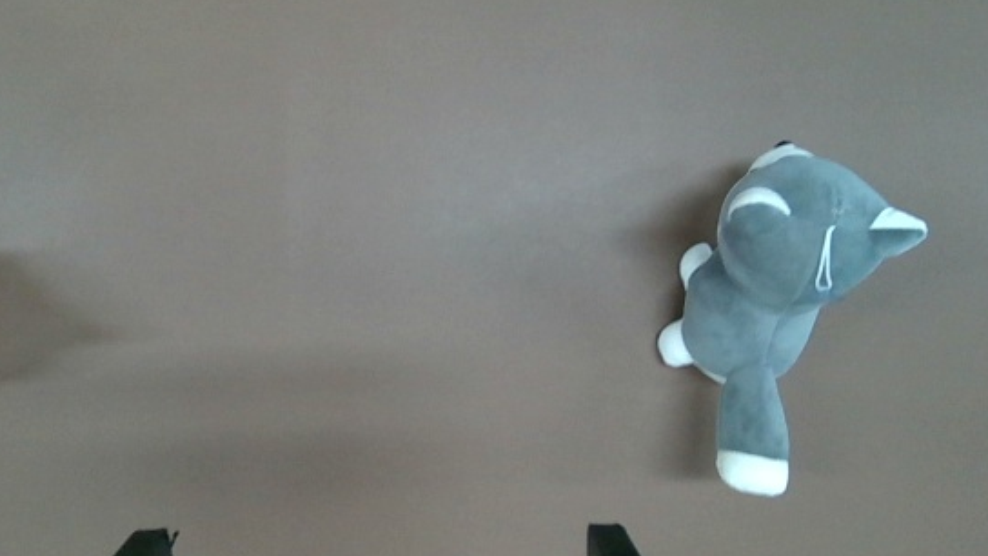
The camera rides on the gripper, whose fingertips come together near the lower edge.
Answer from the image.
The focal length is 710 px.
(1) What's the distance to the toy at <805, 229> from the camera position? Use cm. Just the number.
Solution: 49.3
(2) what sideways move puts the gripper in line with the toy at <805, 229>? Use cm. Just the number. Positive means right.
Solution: 28.1
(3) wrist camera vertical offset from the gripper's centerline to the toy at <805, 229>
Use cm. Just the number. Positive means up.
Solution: 5.8
